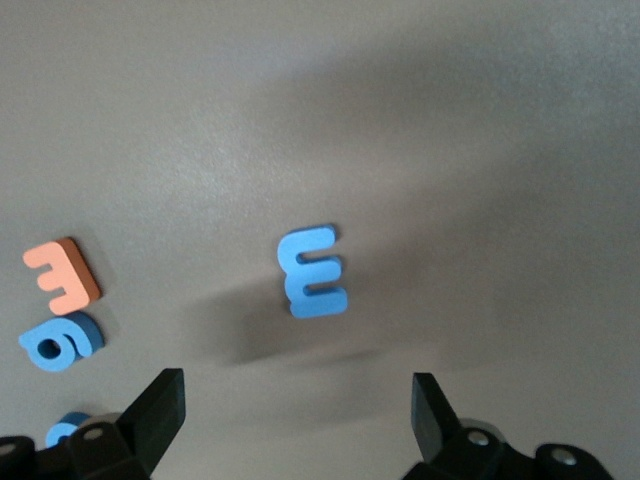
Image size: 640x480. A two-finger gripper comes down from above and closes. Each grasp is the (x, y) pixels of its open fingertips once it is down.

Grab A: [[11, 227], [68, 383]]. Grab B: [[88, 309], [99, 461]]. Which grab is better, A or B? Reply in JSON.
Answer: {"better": "A", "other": "slips"}

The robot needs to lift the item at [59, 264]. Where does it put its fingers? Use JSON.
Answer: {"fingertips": [[54, 213], [67, 384]]}

